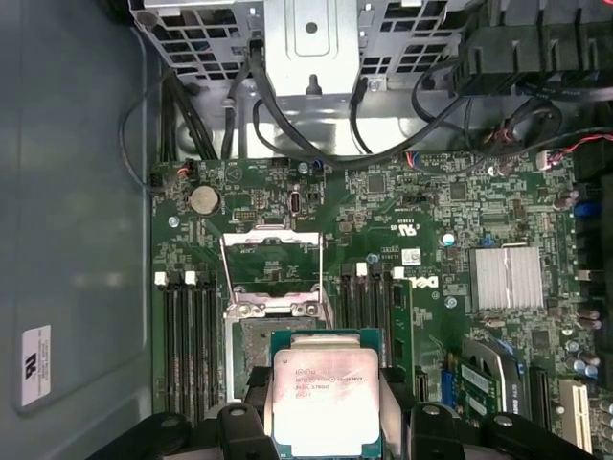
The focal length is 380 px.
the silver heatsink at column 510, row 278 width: 4.7 centimetres.
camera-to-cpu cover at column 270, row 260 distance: 27.0 centimetres.
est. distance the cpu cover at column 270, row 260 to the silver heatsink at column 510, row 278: 16.4 centimetres.
